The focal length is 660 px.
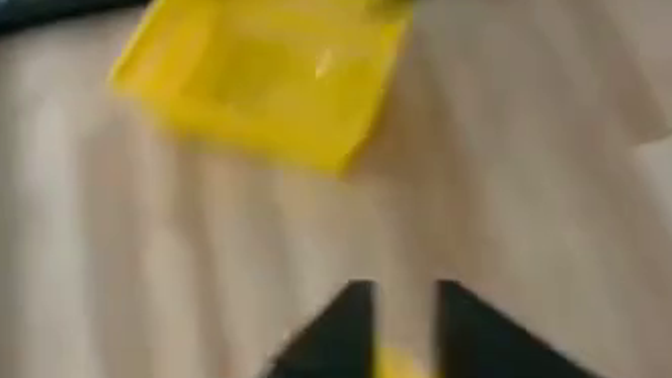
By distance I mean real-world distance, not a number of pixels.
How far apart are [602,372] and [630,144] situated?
0.483 feet

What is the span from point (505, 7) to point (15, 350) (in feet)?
1.242

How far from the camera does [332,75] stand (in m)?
0.410

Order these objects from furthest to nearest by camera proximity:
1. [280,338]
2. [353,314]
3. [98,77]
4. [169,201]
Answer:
[98,77] > [169,201] > [280,338] > [353,314]

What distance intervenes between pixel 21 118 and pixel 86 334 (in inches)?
6.16

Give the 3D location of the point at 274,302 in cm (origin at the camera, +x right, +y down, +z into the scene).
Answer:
(-3.4, 6.4, 36.8)

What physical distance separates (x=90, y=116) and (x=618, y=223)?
0.335 m

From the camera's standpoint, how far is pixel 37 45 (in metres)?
0.454

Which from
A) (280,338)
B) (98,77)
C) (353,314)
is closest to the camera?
(353,314)

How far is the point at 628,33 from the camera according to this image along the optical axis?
0.445 metres

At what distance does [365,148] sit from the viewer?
0.412 m

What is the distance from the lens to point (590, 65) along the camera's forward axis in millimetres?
435

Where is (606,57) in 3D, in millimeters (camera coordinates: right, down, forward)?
(182, -89, 437)

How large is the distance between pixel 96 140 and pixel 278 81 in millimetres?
121

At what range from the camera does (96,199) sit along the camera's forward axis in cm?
40.0

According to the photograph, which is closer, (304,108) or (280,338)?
(280,338)

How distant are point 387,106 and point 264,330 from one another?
16.4 centimetres

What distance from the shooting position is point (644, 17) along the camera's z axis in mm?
451

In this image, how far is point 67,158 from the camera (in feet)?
1.355

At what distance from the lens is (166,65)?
1.314 feet

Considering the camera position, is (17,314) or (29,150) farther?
(29,150)

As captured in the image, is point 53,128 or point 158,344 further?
point 53,128

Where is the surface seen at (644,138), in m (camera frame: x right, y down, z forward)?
(0.195, -0.032, 0.408)
